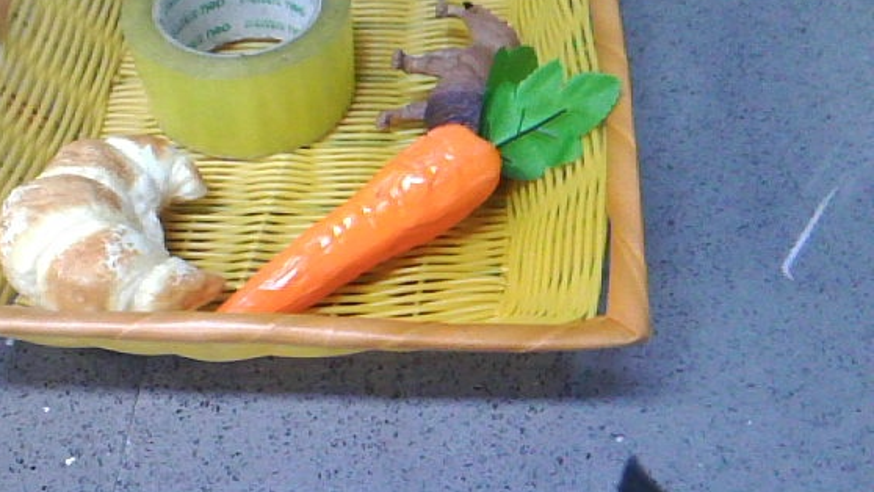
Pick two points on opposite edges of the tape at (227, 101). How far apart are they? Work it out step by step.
True size ≈ 10.3 cm
Edges: (137, 68), (353, 68)
Apparent size = 353 − 137 = 216 px
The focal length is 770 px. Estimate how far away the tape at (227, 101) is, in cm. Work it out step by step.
Depth = focal length × true size ÷ apparent size = 770 × 10.3 ÷ 216 = 36.7 cm
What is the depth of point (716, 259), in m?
0.356
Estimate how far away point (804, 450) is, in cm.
30.6
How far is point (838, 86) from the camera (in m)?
0.415
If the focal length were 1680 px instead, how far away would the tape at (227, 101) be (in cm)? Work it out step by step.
Depth = focal length × true size ÷ apparent size = 1680 × 10.3 ÷ 216 = 80.1 cm
